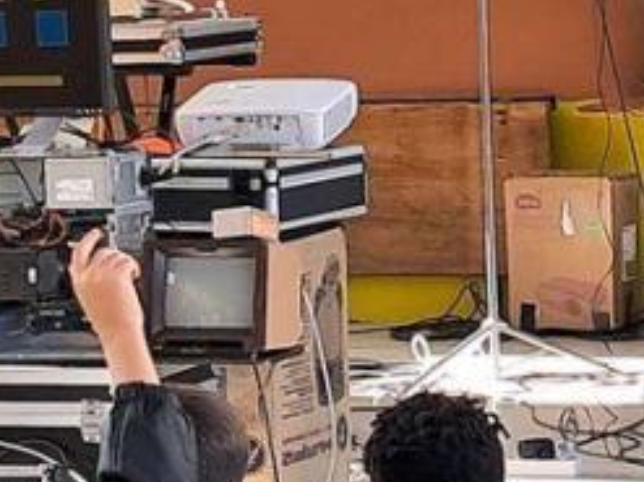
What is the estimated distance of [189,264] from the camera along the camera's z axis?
5042 mm

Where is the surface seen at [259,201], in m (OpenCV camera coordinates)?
(-0.13, -0.08, 5.08)

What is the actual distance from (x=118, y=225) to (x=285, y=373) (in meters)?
0.53

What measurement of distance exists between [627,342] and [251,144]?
2.70 meters

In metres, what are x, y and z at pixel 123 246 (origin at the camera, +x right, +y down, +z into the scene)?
(-0.38, 0.01, 4.86)

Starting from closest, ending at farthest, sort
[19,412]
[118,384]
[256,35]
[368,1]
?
[118,384] → [19,412] → [256,35] → [368,1]

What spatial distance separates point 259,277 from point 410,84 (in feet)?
12.0

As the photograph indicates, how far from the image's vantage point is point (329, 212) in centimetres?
533

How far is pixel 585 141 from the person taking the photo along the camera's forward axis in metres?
8.33

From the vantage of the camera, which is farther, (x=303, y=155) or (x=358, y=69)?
(x=358, y=69)

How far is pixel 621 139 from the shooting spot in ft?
27.1

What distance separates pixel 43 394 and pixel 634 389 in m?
2.47

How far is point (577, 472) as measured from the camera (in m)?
5.76

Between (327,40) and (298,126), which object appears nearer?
(298,126)

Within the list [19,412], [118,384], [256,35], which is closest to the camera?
[118,384]

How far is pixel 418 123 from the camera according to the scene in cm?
827

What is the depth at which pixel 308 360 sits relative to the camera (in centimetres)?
524

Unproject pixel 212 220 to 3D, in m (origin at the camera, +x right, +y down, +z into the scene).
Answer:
(-0.22, -0.04, 5.05)

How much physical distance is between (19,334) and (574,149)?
148 inches

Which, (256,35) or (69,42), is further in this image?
(256,35)

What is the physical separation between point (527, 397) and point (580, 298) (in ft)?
3.79

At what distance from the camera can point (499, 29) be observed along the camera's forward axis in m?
8.49

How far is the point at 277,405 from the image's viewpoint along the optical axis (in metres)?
5.13
